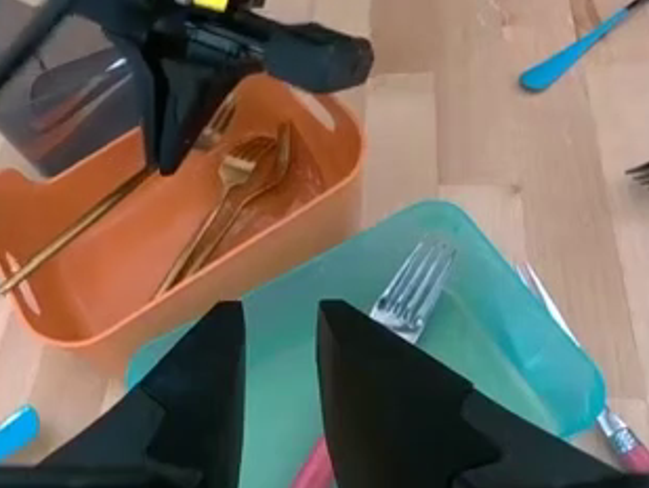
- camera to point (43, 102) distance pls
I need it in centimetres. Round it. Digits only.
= 51
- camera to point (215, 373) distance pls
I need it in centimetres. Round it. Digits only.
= 8
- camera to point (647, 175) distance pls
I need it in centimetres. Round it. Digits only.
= 42
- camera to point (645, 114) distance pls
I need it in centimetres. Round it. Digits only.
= 45
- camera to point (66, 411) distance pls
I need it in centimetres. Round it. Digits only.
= 38
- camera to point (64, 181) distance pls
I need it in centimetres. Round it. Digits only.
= 41
